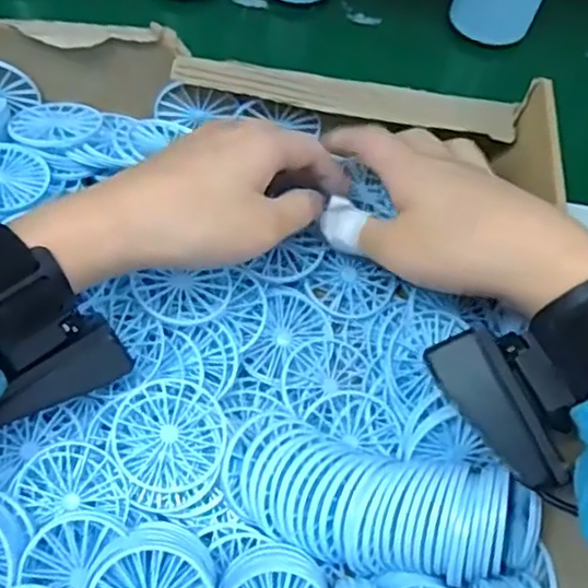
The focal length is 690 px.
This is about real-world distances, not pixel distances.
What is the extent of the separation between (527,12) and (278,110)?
202mm

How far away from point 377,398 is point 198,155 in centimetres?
14.6

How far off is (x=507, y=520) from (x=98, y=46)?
0.305 m

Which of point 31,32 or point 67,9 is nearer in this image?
point 31,32

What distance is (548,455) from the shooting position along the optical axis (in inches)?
10.99

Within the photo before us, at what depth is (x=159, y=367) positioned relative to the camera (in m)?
0.330

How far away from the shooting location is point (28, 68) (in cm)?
37.7

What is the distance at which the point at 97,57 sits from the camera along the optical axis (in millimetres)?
372

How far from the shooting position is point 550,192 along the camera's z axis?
34.8 cm

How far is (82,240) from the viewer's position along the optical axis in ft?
0.871

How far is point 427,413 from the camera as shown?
0.331 metres

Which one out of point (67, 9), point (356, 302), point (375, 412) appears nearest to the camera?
point (375, 412)

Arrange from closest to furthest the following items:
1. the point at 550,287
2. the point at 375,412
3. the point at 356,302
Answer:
the point at 550,287 → the point at 375,412 → the point at 356,302

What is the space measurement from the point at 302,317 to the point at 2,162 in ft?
0.593

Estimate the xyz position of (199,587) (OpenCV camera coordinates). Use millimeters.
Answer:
(-39, 119, 273)

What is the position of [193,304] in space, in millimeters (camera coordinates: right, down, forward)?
(-52, 6, 350)

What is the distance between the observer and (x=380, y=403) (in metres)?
0.343

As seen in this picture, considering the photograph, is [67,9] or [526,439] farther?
[67,9]

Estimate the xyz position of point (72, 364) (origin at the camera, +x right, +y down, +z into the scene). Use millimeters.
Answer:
(-95, 30, 288)

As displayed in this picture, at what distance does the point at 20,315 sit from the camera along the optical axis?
254 millimetres

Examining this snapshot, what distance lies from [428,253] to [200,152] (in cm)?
10.7

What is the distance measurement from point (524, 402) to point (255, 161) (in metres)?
0.150

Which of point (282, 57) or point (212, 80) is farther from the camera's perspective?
point (282, 57)
